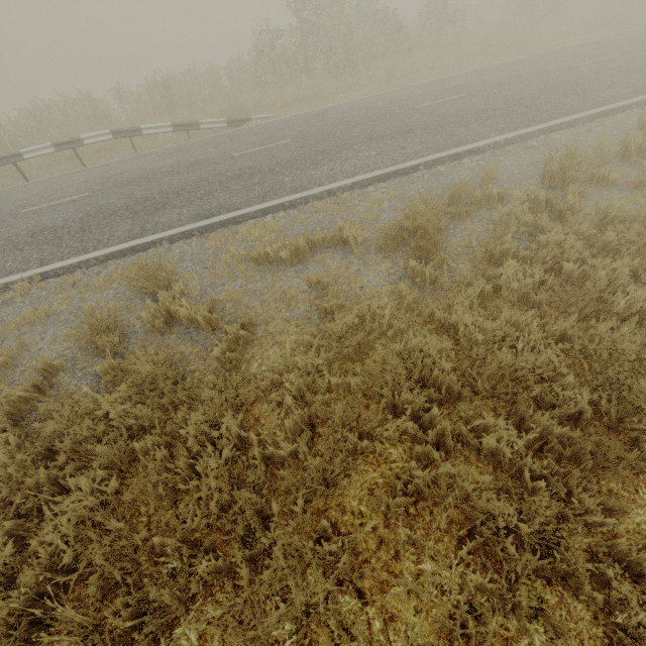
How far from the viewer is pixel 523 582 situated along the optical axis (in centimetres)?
241

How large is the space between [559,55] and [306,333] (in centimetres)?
1610

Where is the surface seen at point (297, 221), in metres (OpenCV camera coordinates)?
(-0.52, -2.06, 6.55)

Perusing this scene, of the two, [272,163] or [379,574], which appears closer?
[379,574]

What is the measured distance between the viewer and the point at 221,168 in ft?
28.8

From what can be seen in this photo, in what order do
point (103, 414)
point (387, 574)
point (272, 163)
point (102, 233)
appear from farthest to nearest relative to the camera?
point (272, 163) → point (102, 233) → point (103, 414) → point (387, 574)

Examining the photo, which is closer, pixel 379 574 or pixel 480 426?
pixel 379 574

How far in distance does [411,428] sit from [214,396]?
79.2 inches

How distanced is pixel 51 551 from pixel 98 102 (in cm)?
2016

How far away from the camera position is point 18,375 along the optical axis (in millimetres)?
4555

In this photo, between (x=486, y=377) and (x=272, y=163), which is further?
(x=272, y=163)

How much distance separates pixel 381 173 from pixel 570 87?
7.05 meters

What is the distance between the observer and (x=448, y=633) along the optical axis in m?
2.29

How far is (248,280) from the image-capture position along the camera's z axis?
5.36m

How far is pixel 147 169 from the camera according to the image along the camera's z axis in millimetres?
9742

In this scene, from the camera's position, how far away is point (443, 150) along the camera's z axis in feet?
24.9

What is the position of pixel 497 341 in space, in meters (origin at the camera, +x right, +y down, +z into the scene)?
(1.97, 0.21, 3.65)

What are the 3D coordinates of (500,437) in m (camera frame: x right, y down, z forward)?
(1.58, 1.02, 2.88)

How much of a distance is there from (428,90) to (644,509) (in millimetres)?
13283

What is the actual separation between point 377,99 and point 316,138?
435cm

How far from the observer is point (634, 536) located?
8.21ft

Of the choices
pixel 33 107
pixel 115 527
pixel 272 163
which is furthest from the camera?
pixel 33 107

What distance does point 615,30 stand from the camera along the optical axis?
48.3 ft
